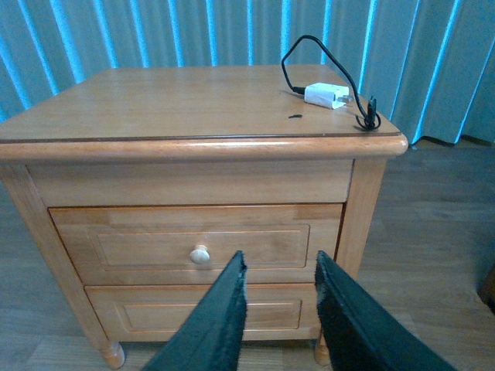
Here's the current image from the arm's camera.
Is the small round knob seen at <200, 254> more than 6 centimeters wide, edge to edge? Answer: No
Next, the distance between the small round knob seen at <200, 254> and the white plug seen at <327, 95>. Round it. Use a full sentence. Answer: Measured in 3D, the distance from the small round knob seen at <200, 254> to the white plug seen at <327, 95> is 27 centimeters.
